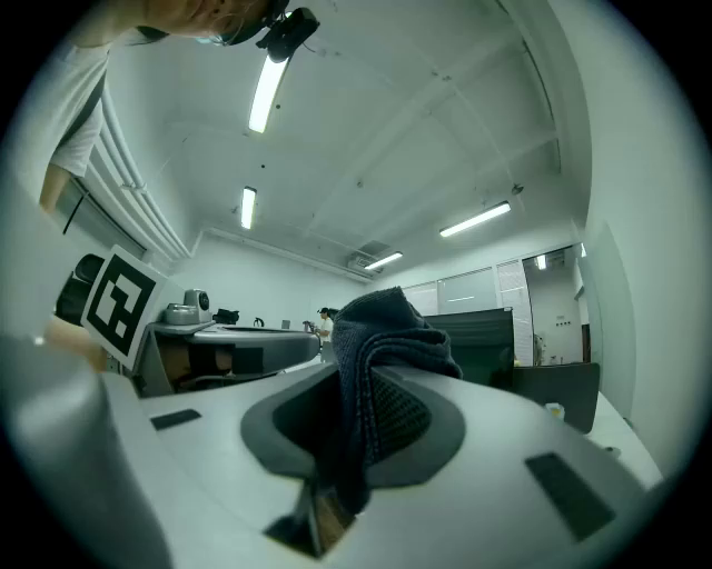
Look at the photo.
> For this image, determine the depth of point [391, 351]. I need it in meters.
Roughly 0.095 meters from the viewpoint.
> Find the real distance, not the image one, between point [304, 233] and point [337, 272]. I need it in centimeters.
About 146.1 centimeters, straight-line.
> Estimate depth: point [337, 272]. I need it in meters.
4.896 meters, roughly.
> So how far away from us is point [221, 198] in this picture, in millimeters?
Depth: 2864 millimeters.
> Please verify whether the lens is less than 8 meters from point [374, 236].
yes
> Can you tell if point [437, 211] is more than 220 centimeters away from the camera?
yes
